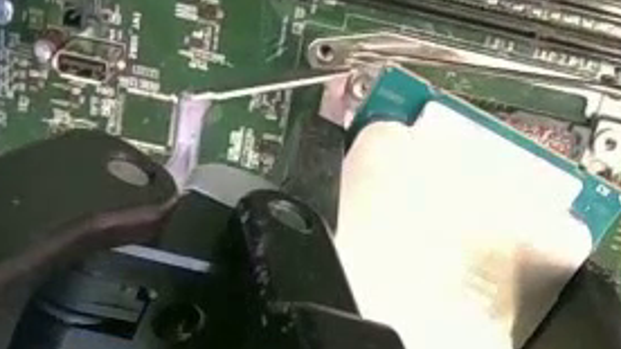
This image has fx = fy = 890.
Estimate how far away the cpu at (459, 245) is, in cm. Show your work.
Real size ~ 4.3 cm
Edges: (345, 156), (545, 313)
Size in pixels = sqrt((545 - 345)**2 + (313 - 156)**2) = 254 px
Depth = focal length * real size / size in pixels = 890 * 4.3 / 254 = 15.1 cm
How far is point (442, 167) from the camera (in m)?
0.14
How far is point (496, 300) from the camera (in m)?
0.15
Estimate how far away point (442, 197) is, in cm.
13.9
